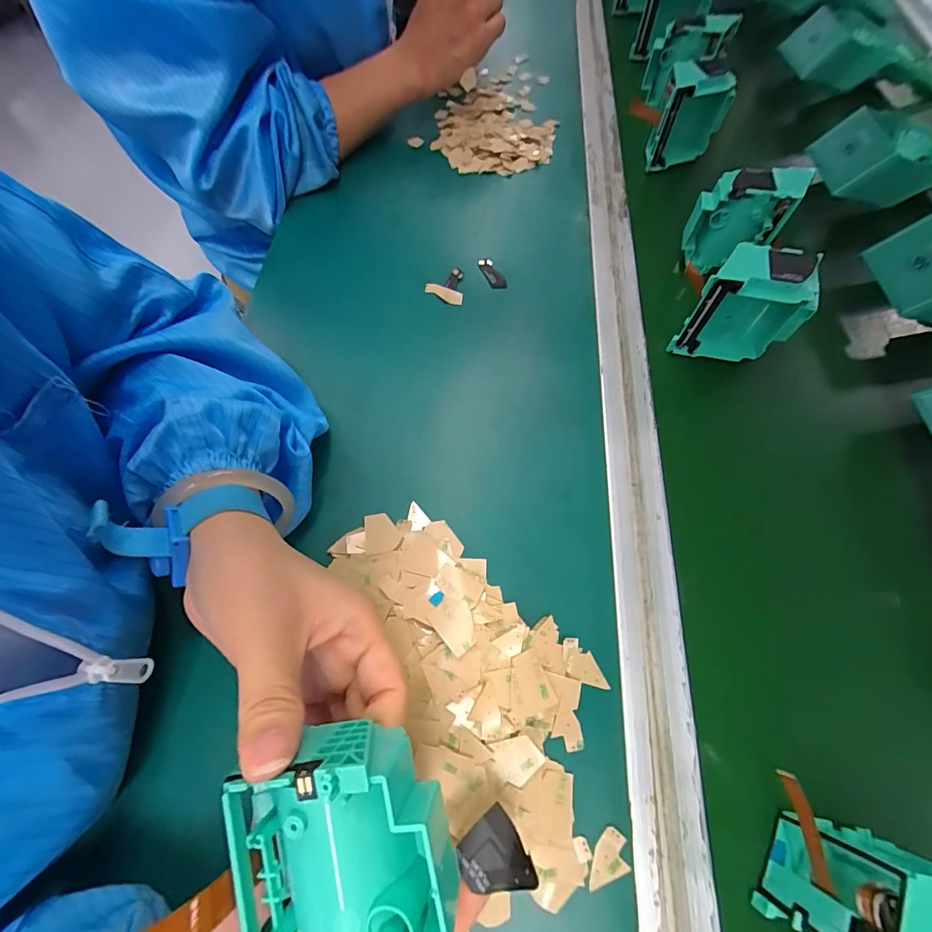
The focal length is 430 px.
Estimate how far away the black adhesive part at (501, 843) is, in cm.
17.8
